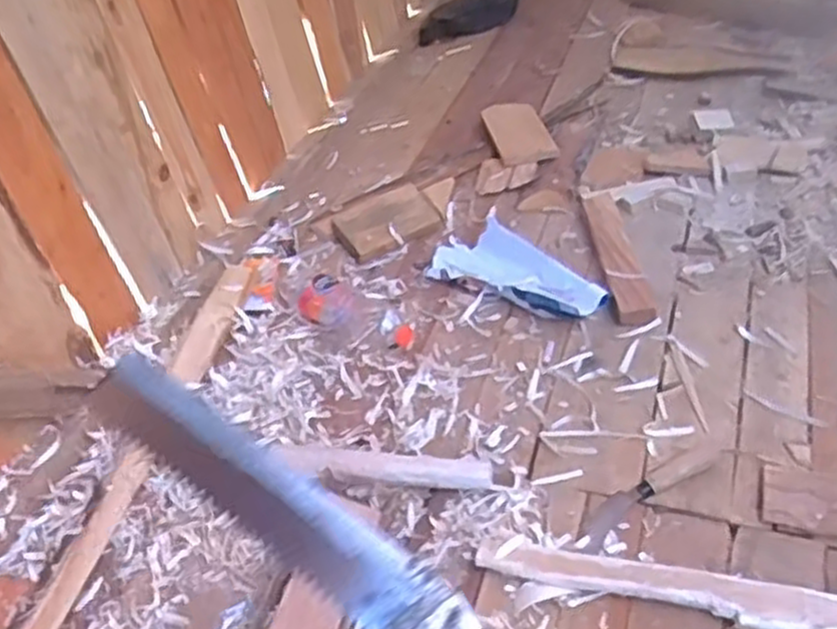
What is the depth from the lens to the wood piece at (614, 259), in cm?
115.5
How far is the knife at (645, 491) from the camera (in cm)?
86.2
